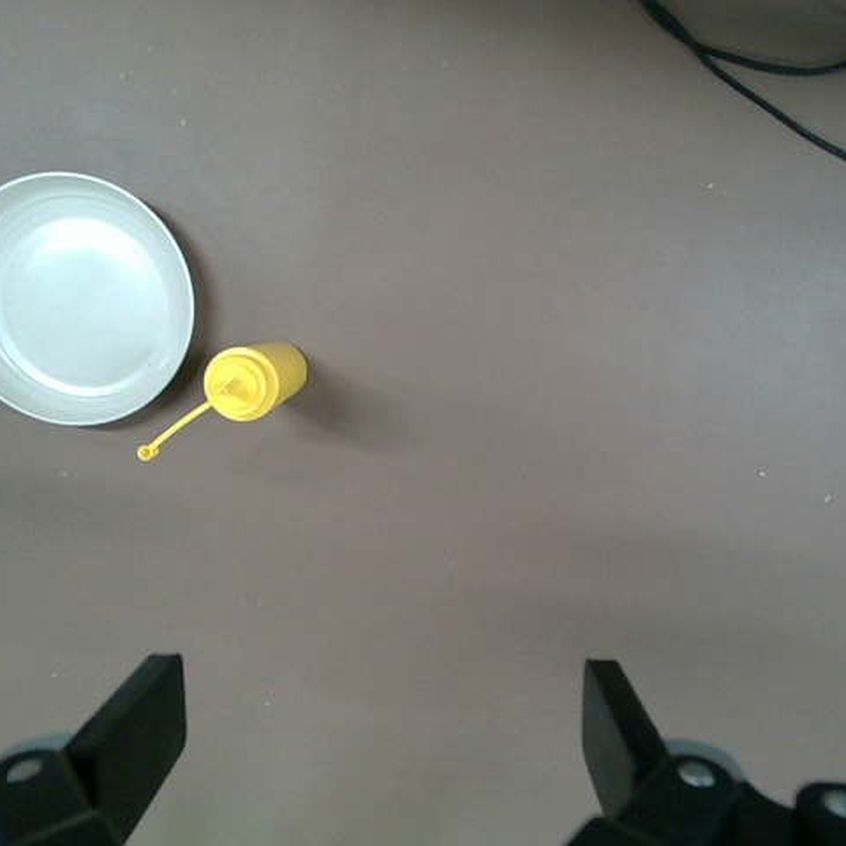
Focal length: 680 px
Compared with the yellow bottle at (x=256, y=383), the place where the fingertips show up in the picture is lower.
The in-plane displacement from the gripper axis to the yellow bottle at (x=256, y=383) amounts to 9.8 centimeters to the left and 5.5 centimeters up.
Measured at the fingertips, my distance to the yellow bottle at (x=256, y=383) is 29.4 centimeters.
